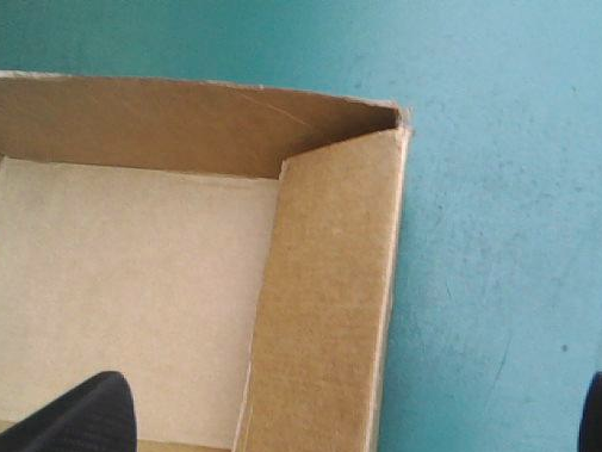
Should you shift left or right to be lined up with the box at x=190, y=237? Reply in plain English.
To center on the box at x=190, y=237, the arm must translate left.
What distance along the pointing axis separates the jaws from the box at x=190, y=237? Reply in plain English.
The approach-axis offset between the TCP and the box at x=190, y=237 is 26.8 centimetres.
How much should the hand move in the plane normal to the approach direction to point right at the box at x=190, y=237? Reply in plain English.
To line the gripper up with the box at x=190, y=237 in its own frame, it should move 10.8 centimetres to the left and 5.3 centimetres down.
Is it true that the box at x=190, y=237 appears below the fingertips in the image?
No.
